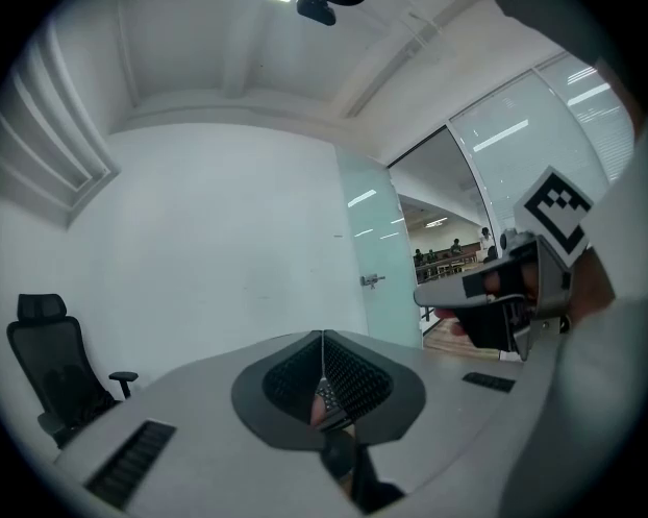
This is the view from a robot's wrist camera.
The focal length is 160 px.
Estimate, in the real 3D scene, the distance from the surface at (256, 253) to the surface at (368, 242). (Unit: centimetres)
=> About 100.1 cm.
ok so the surface at (196, 284) and the surface at (305, 296), which one is further away from the camera in this shot
=> The surface at (305, 296).
Is the surface at (337, 292) nearer to the camera than the surface at (368, 242), or the other way round?
=> The surface at (337, 292).
